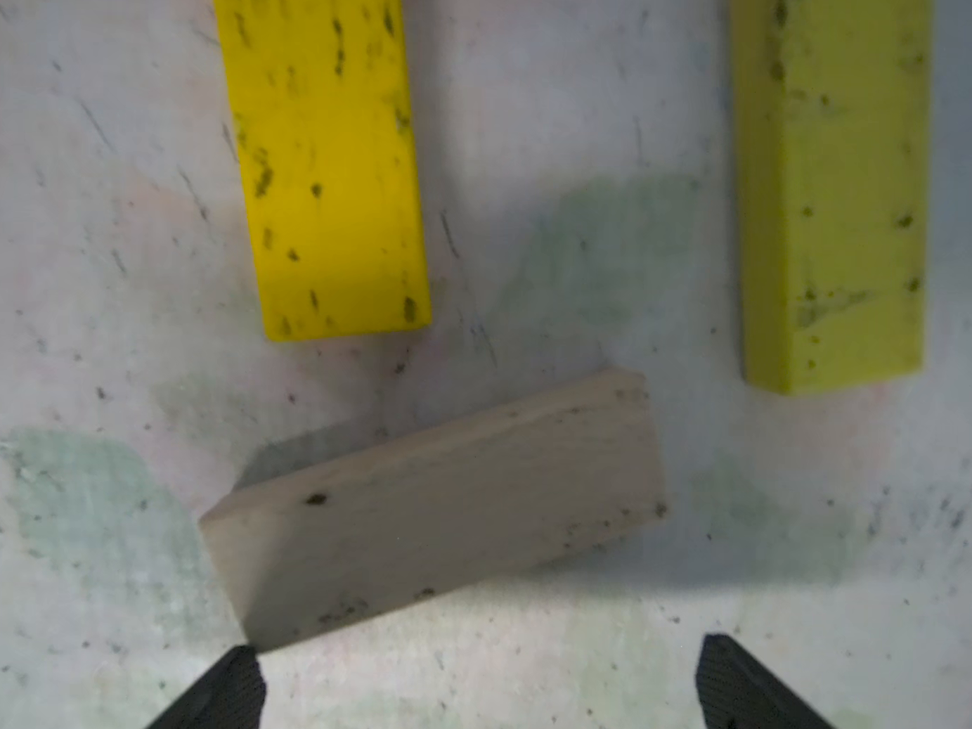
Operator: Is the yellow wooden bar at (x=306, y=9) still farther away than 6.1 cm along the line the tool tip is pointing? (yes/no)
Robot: no
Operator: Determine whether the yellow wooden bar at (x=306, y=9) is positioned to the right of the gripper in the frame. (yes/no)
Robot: no
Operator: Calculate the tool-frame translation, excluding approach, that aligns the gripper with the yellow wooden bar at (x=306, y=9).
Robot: left by 2.7 cm, up by 10.5 cm
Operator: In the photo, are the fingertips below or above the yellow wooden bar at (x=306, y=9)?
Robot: below
